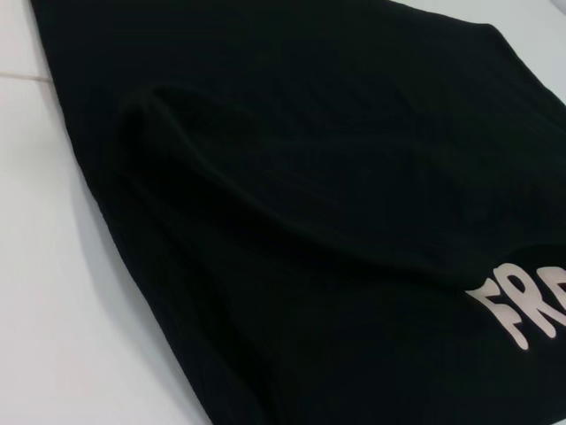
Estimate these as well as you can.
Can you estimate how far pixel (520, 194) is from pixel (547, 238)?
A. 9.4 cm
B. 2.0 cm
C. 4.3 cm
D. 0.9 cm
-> C
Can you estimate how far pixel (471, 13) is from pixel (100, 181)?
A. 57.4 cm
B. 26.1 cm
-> A
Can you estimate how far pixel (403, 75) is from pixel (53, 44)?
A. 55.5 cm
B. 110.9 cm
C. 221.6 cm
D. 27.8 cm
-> D
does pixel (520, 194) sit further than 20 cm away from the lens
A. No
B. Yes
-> B
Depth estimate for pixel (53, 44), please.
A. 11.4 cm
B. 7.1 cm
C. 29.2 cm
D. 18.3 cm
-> C
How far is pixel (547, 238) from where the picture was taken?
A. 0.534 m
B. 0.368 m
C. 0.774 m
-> B
